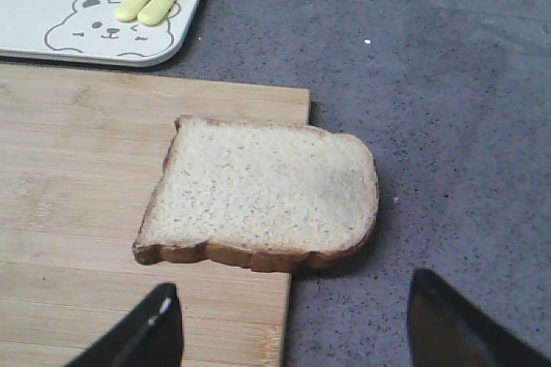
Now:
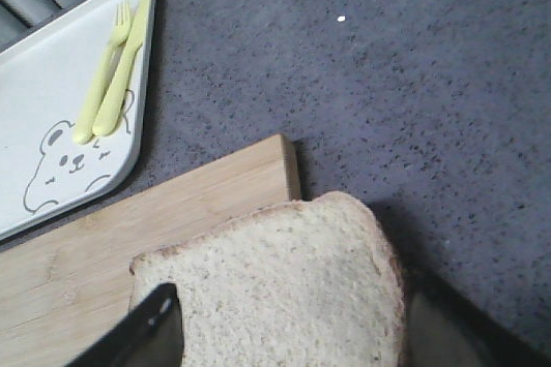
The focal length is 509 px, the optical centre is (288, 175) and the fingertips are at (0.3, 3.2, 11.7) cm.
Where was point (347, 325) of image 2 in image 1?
[338, 207]
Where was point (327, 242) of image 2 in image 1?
[337, 160]
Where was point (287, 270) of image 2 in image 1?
[304, 165]
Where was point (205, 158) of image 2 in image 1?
[234, 81]
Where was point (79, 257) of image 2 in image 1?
[110, 99]
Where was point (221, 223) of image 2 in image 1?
[260, 121]
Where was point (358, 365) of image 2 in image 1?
[339, 228]
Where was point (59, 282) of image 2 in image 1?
[86, 109]
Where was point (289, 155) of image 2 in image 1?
[310, 106]
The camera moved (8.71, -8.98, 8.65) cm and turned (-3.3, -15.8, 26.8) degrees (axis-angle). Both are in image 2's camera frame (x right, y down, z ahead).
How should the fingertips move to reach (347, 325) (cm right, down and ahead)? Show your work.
Match in image 1: (338, 207)
Lens distortion: small
Corrected for the turn = (338, 207) rotated by (3.3, 15.8, -26.8) degrees = (485, 118)
Shift in y = 118 - 325 = -207 px
Pixels from centre = 118 - 175 = -57 px
Depth = (focal length × move down - pixels from centre × move ahead) / shift = (509 × (-8.98) - (-57) × 8.65) / (-207) = (-4570.82 - (-493.05)) / (-207) = -4077.77 / (-207) = 19.7 cm
Right of the camera = (x - centre x) × depth / focal length = (347 - 288) × 19.7 / 509 = 2.3 cm
Down from the camera = (y - centre y) × depth / focal length = (325 - 175) × 19.7 / 509 = 5.8 cm
From the fingertips = (right, down, depth) - fingertips = (2.3, 5.8, 19.7) - (0.3, 3.2, 11.7) = (2.0, 2.6, 8.0) cm
If I closed now, would that point be between the fingertips? no
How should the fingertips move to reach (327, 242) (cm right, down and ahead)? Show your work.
Match in image 1: (337, 160)
Lens distortion: small
Corrected for the turn = (337, 160) rotated by (3.3, 15.8, -26.8) degrees = (461, 74)
Shift in y = 74 - 242 = -168 px
Pixels from centre = 74 - 175 = -101 px
Depth = (focal length × move down - pixels from centre × move ahead) / shift = (509 × (-8.98) - (-101) × 8.65) / (-168) = (-4570.82 - (-873.65)) / (-168) = -3697.17 / (-168) = 22.0 cm
Right of the camera = (x - centre x) × depth / focal length = (327 - 288) × 22.0 / 509 = 1.7 cm
Down from the camera = (y - centre y) × depth / focal length = (242 - 175) × 22.0 / 509 = 2.9 cm
From the fingertips = (right, down, depth) - fingertips = (1.7, 2.9, 22.0) - (0.3, 3.2, 11.7) = (1.4, -0.3, 10.3) cm
If I closed now, would that point be between the fingertips? no
